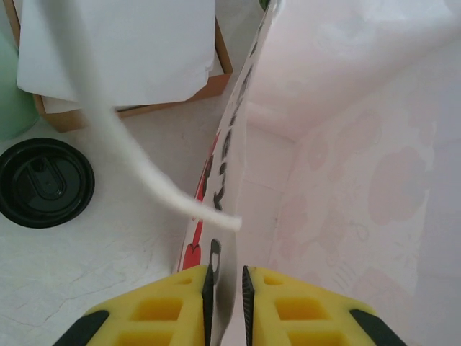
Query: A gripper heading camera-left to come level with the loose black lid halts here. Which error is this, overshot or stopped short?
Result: stopped short
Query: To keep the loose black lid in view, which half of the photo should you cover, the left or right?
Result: right
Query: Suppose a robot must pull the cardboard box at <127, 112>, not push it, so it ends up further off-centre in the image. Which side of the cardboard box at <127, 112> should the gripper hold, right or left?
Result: left
